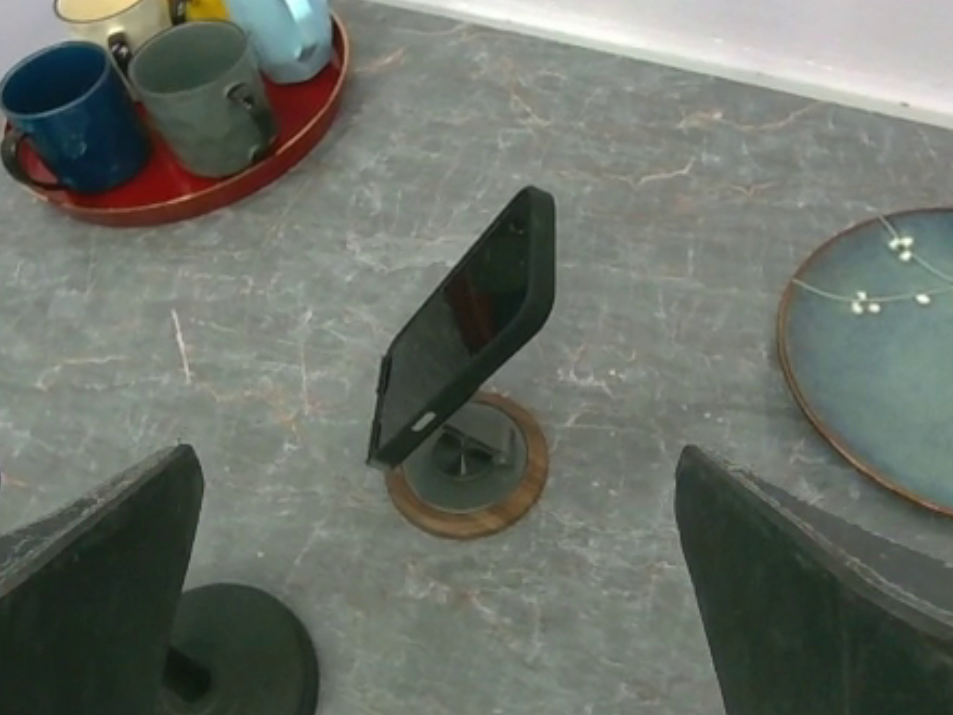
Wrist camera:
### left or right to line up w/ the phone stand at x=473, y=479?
Right

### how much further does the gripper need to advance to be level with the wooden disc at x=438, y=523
About 0.148 meters

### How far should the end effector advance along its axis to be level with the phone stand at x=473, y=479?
About 0.170 meters

